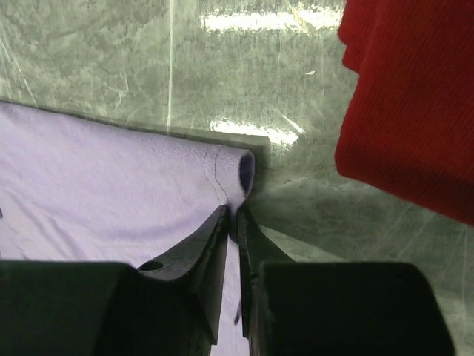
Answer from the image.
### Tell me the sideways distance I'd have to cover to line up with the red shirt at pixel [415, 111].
My estimate is 0.036 metres to the right.

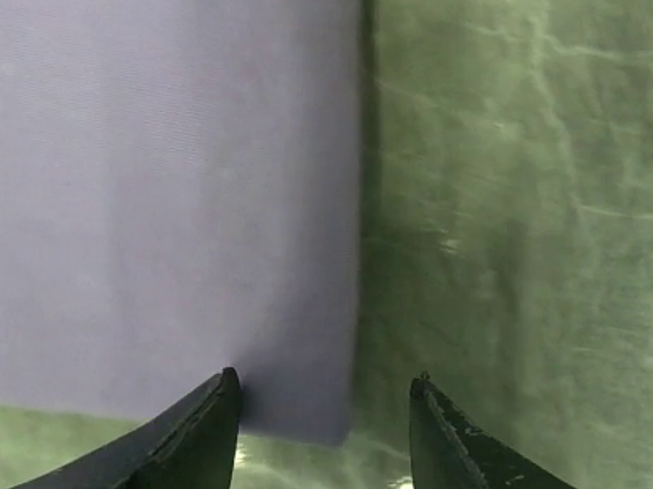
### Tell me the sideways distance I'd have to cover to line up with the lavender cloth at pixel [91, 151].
My estimate is 0.064 metres to the left.

